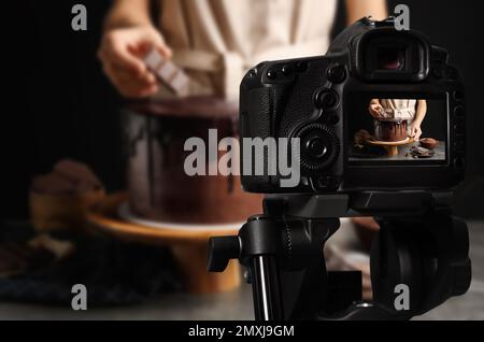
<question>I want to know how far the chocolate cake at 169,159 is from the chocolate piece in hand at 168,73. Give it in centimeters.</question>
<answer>10.1 cm</answer>
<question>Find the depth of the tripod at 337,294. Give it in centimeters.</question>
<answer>77.8 cm</answer>
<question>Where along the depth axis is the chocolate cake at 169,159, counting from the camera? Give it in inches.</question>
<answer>50.3 in</answer>
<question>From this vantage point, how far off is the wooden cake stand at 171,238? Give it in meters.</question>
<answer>1.250 m</answer>
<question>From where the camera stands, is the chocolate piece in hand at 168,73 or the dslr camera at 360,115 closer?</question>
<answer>the dslr camera</answer>
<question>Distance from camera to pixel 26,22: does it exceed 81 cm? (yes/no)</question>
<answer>yes</answer>
